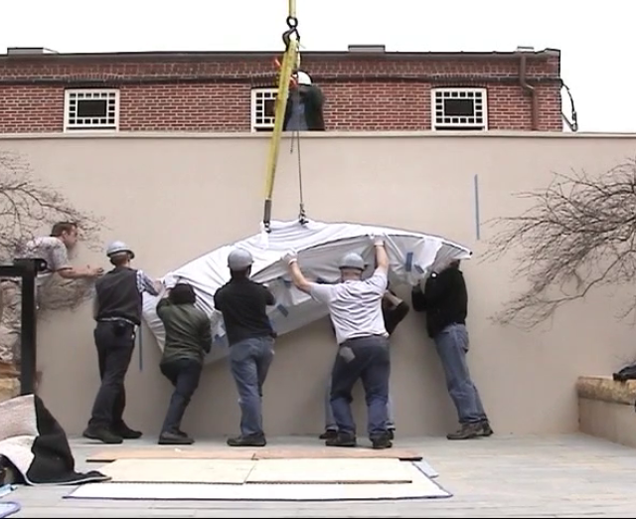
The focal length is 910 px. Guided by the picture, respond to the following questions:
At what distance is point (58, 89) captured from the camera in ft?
53.6

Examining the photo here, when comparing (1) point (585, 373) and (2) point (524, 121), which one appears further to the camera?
(2) point (524, 121)

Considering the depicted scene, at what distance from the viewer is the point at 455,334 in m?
7.65

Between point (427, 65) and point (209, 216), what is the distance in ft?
30.1

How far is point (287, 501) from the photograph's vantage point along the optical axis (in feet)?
14.0

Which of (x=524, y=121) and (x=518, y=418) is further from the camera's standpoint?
(x=524, y=121)

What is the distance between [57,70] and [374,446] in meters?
12.0

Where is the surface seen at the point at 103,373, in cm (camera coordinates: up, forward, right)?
(-93, 745, -175)

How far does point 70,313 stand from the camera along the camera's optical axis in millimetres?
8062

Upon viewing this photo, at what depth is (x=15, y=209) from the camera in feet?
26.8

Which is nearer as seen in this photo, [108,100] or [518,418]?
[518,418]

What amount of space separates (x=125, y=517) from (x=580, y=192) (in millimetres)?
5730

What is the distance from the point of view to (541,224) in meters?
8.20

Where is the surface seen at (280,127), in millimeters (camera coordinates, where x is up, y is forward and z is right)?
(1189, 8211, -336)

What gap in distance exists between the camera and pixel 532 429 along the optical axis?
803 centimetres

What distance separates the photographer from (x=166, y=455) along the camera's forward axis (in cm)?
599

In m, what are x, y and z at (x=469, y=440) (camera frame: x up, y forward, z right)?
(-1.48, 7.42, 1.24)

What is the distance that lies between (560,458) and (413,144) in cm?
333

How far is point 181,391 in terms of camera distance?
7.18 meters

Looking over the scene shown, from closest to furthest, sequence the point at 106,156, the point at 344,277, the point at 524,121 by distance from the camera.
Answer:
the point at 344,277
the point at 106,156
the point at 524,121

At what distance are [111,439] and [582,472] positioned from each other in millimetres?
3618

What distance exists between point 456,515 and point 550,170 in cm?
508

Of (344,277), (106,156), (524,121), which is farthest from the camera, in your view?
(524,121)
